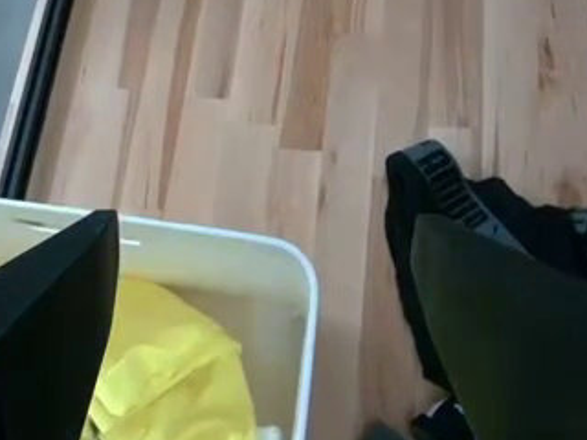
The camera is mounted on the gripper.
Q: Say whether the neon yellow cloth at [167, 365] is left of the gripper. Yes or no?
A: Yes.
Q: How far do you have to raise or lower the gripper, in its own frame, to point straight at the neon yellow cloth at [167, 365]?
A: 20.9cm down.
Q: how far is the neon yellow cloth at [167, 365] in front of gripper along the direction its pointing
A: Approx. 21.7cm.
